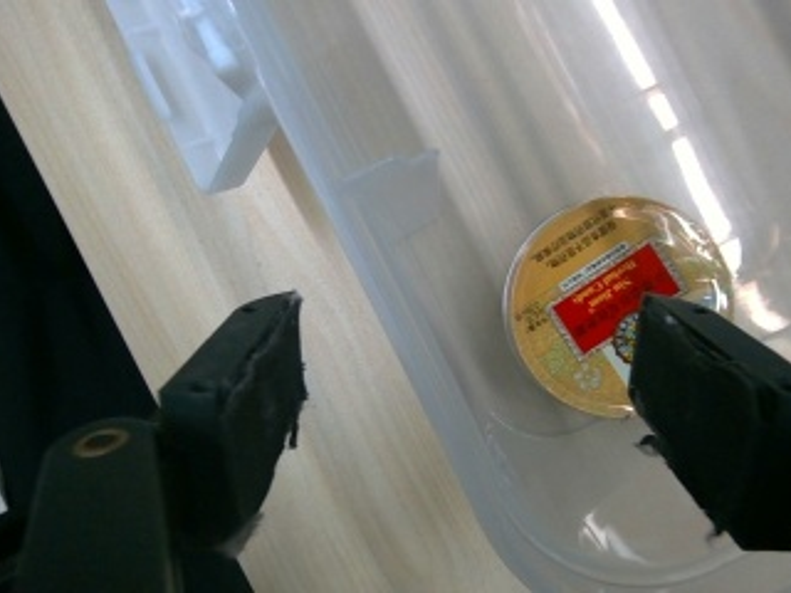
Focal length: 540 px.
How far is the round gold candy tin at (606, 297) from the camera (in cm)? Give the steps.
Actual size ≈ 6.7 cm
Edge pixels: (531, 371), (687, 219)
Size in pixels = sqrt((687 - 531)^2 + (371 - 219)^2) = 218 px
Distance = focal length * actual size / size in pixels = 540 * 6.7 / 218 = 16.6 cm
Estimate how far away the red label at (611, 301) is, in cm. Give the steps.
Actual size ≈ 3.6 cm
Edge pixels: (566, 332), (663, 267)
Size in pixels = sqrt((663 - 566)^2 + (332 - 267)^2) = 117 px
Distance = focal length * actual size / size in pixels = 540 * 3.6 / 117 = 16.6 cm
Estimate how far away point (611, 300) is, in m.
0.165
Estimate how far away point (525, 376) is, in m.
0.193
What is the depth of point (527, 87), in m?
0.192
